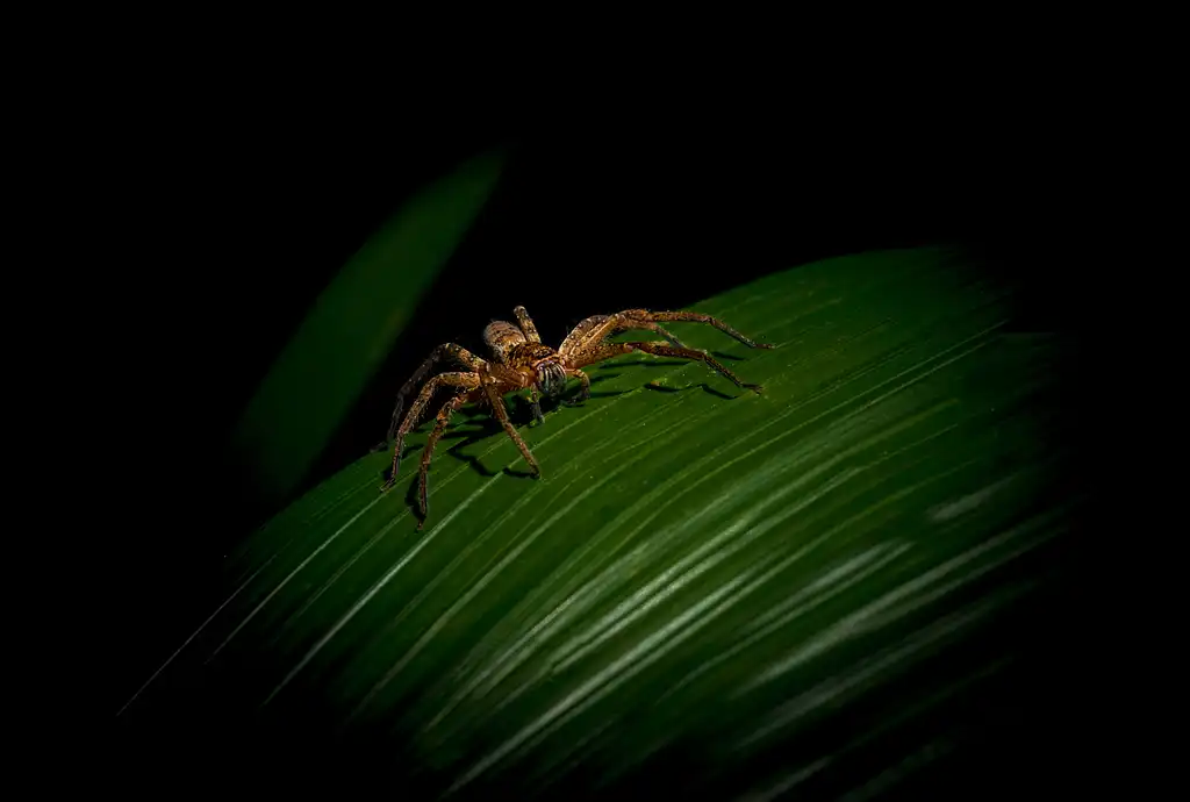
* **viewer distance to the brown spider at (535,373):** 14 centimeters
